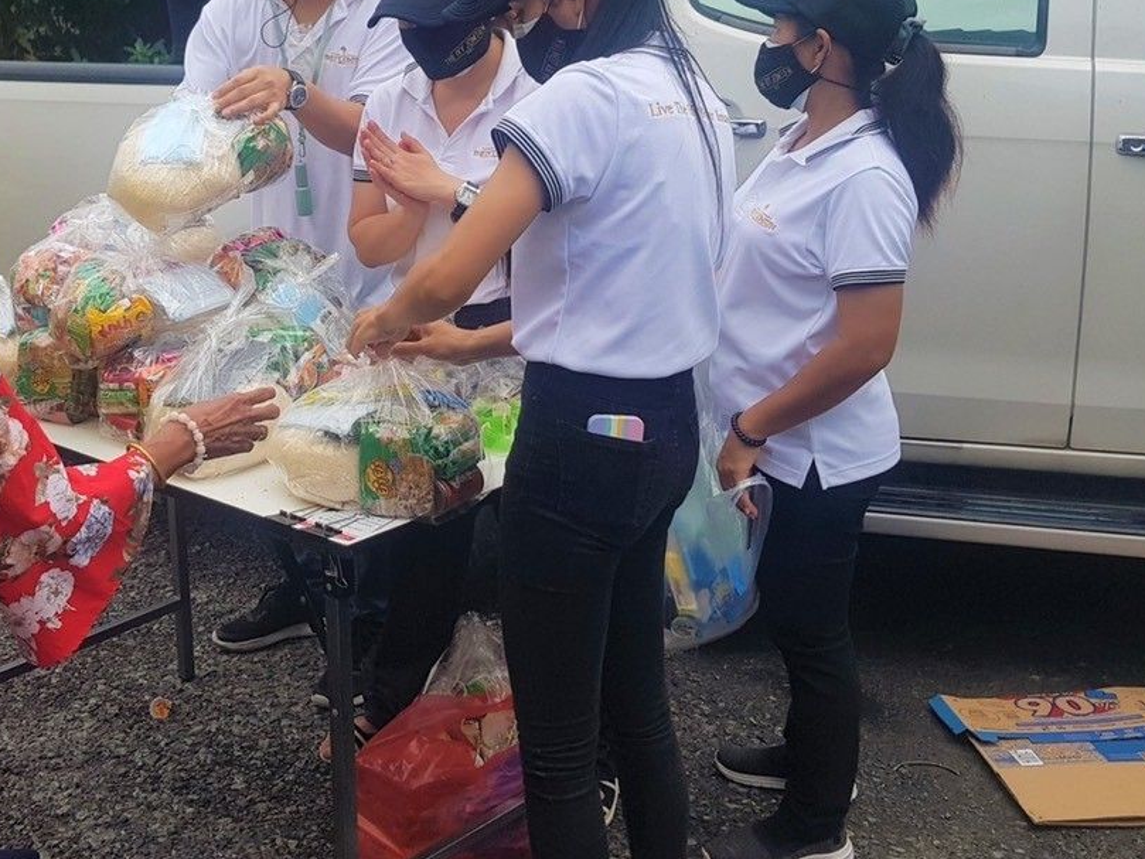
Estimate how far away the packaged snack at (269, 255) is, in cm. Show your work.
Edges: (211, 264), (327, 262)
True span ~ 23.8 cm
Span in the image = sqrt((327 - 211)**2 + (264 - 262)**2) = 116 px
Focal length ~ 1520 px
Distance from the camera = focal length * true span / span in the image = 1520 * 23.8 / 116 = 311.9 cm
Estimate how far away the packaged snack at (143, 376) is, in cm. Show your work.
Edges: (170, 334), (116, 437)
True span ~ 21.5 cm
Span in the image = sqrt((170 - 116)**2 + (437 - 334)**2) = 116 px
Distance from the camera = focal length * true span / span in the image = 1520 * 21.5 / 116 = 281.7 cm
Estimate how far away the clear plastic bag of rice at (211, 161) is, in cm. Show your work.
Edges: (119, 205), (281, 120)
True span ~ 35.2 cm
Span in the image = sqrt((281 - 119)**2 + (205 - 120)**2) = 183 px
Distance from the camera = focal length * true span / span in the image = 1520 * 35.2 / 183 = 292.4 cm
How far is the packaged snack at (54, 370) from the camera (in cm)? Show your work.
Edges: (47, 329), (47, 421)
True span ~ 17.7 cm
Span in the image = 421 - 329 = 92 px
Distance from the camera = focal length * true span / span in the image = 1520 * 17.7 / 92 = 292.4 cm
